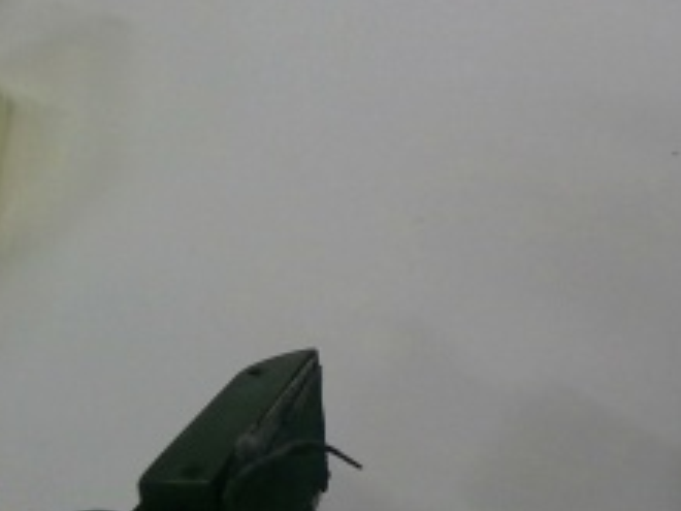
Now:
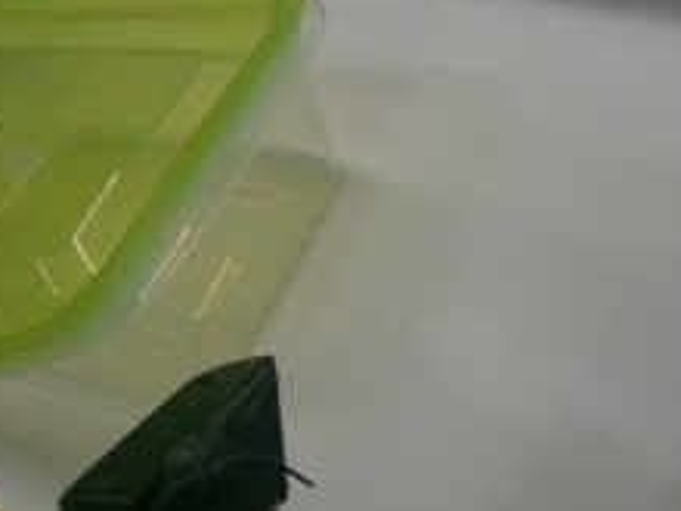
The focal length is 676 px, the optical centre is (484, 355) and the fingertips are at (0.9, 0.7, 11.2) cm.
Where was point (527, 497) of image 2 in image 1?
[502, 459]
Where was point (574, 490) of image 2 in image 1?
[548, 451]
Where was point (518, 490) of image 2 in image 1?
[492, 453]
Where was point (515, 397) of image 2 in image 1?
[486, 357]
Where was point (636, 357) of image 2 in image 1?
[607, 313]
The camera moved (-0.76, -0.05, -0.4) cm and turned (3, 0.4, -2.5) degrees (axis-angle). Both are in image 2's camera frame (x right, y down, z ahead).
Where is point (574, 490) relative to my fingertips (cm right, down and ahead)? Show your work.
Match in image 1: (548, 451)
Lens distortion: small
With the camera's turn undone = (548, 451) rotated by (-3, -0.4, 2.5) degrees = (539, 490)
Disparity in x = 539 - 574 = -35 px
Pixels from centre = 539 - 484 = 55 px
Depth = (focal length * move right - pixels from centre * move ahead) / disparity = (676 * (-0.76) - 55 * (-0.4)) / (-35) = (-513.76 - (-22)) / (-35) = -491.76 / (-35) = 14.1 cm
Right of the camera = (x - centre x) * depth / focal length = (574 - 484) * 14.1 / 676 = 1.9 cm
Down from the camera = (y - centre y) * depth / focal length = (490 - 355) * 14.1 / 676 = 2.8 cm
Offset = (right, down, depth) - fingertips = (1.9, 2.8, 14.1) - (0.9, 0.7, 11.2) = (1.0, 2.1, 2.9) cm
Between the fingers? no
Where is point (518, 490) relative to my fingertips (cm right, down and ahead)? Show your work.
Match in image 1: (492, 453)
Lens distortion: small
With the camera's turn undone = (492, 453) rotated by (-3, -0.4, 2.5) degrees = (482, 490)
Disparity in x = 482 - 518 = -36 px
Pixels from centre = 482 - 484 = -2 px
Depth = (focal length * move right - pixels from centre * move ahead) / disparity = (676 * (-0.76) - (-2) * (-0.4)) / (-36) = (-513.76 - 0.8) / (-36) = -514.56 / (-36) = 14.3 cm
Right of the camera = (x - centre x) * depth / focal length = (518 - 484) * 14.3 / 676 = 0.7 cm
Down from the camera = (y - centre y) * depth / focal length = (490 - 355) * 14.3 / 676 = 2.9 cm
Offset = (right, down, depth) - fingertips = (0.7, 2.9, 14.3) - (0.9, 0.7, 11.2) = (-0.2, 2.2, 3.1) cm
Between the fingers? no
